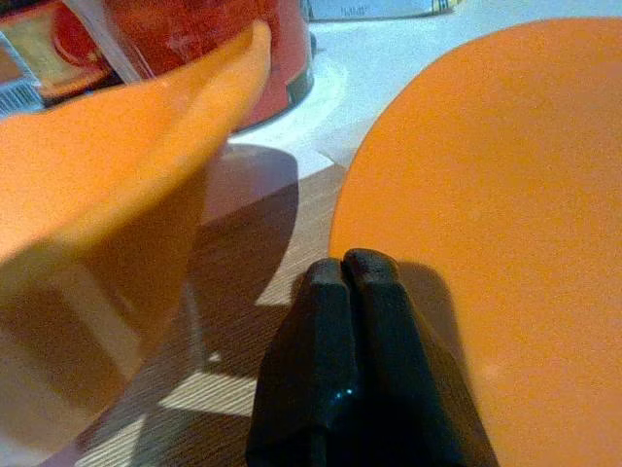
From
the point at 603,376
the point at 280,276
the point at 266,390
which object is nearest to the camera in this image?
the point at 266,390

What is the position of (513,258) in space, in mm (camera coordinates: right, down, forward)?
(56, 7, 110)

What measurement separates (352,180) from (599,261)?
0.076 m

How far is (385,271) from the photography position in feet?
0.265

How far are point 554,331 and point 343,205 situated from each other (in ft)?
0.226

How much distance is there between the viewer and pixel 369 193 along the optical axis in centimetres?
13.0

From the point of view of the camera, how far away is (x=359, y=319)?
0.069 m

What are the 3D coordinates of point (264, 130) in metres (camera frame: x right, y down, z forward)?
(-0.027, -0.055, 0.213)

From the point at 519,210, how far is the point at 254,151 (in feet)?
0.421

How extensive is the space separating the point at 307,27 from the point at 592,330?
0.198 meters

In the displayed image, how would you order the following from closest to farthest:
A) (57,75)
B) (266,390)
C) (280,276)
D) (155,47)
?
(266,390)
(280,276)
(155,47)
(57,75)

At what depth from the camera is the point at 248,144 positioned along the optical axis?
20.6cm

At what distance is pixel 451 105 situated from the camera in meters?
0.142

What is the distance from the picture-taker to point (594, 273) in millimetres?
105

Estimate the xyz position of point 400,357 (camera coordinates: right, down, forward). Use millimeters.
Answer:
(13, 19, 60)

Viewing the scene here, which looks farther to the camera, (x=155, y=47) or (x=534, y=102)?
(x=155, y=47)

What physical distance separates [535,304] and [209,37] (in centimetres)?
16.2

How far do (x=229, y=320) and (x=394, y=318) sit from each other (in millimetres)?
79

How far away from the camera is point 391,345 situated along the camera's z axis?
2.44 inches

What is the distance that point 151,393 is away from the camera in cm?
11.9

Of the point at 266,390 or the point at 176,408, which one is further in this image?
the point at 176,408

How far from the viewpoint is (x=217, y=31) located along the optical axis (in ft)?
0.559

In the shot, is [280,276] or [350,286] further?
[280,276]
